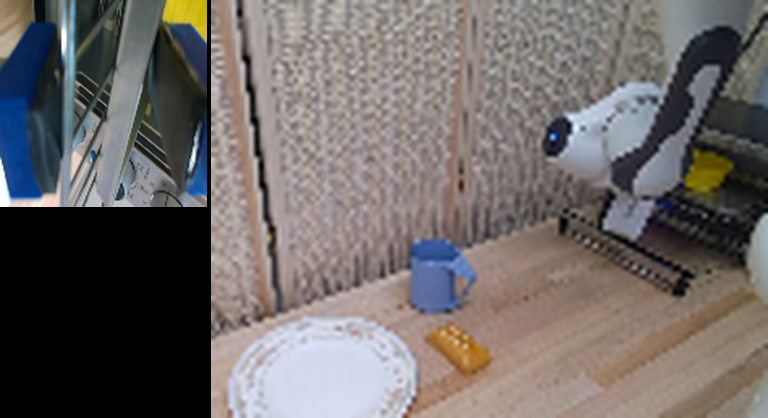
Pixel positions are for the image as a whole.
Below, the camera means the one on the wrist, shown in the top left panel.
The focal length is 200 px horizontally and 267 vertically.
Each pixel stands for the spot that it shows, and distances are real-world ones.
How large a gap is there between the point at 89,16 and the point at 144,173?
6.41 inches

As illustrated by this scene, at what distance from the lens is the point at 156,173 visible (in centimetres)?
22.0

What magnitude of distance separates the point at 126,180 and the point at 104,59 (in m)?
0.11

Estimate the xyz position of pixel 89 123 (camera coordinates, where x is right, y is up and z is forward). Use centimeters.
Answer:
(-1.8, -1.9, 24.9)

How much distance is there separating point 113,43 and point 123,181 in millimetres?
132

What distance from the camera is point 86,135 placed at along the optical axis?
25.9 centimetres

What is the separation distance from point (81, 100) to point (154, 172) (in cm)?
10.4

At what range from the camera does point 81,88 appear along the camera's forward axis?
9.57 inches

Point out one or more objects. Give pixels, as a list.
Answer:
- grabber (109,113)
- yellow dish (185,12)

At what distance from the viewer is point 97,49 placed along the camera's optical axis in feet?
0.85

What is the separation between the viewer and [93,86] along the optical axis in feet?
0.78

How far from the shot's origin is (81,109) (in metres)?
0.25

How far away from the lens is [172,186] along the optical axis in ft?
0.70

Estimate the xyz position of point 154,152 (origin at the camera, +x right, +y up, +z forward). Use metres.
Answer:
(0.055, -0.040, 0.216)

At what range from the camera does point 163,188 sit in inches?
8.72
